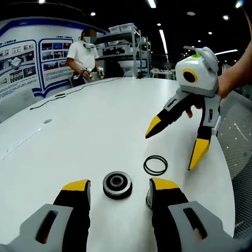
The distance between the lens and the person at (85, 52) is 124 centimetres.
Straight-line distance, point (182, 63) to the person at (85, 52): 158 centimetres.
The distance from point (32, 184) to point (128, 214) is 19 centimetres.
